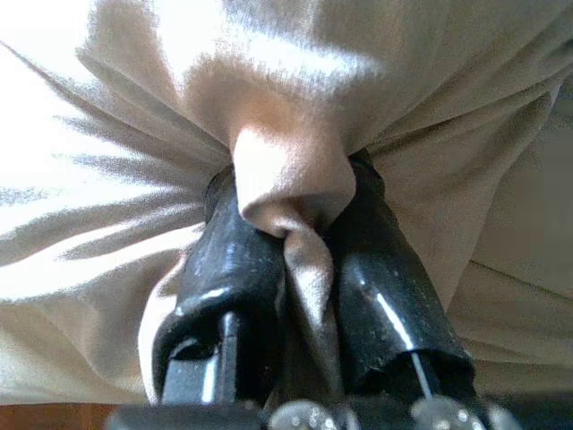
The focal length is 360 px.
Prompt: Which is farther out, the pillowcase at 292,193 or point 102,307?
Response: Point 102,307 is the farther one.

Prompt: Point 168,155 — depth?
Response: Looks like 8.7 cm.

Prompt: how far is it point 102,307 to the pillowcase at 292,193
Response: About 5.9 cm apart.

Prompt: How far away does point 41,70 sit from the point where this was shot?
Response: It's 8.5 cm away.

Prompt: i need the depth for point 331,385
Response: 5.5 cm, roughly.

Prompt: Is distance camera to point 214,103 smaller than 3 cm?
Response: no

